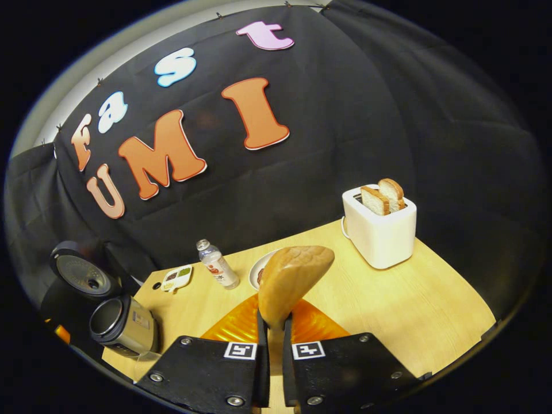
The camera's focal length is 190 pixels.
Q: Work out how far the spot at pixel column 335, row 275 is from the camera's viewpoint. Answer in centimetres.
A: 42.6 centimetres
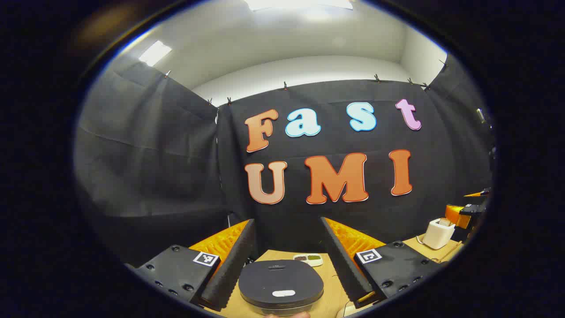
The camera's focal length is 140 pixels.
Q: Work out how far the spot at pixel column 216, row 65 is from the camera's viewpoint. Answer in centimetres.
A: 128.6 centimetres
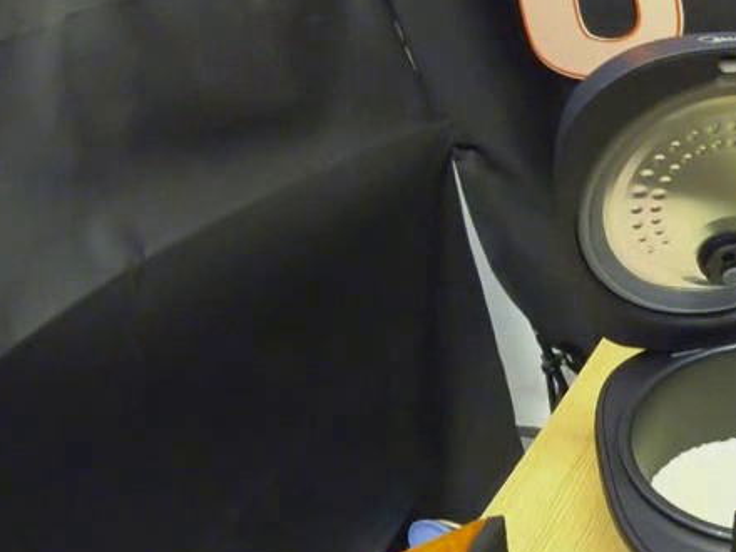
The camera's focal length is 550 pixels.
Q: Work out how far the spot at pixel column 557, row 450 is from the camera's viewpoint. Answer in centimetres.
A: 48.3 centimetres
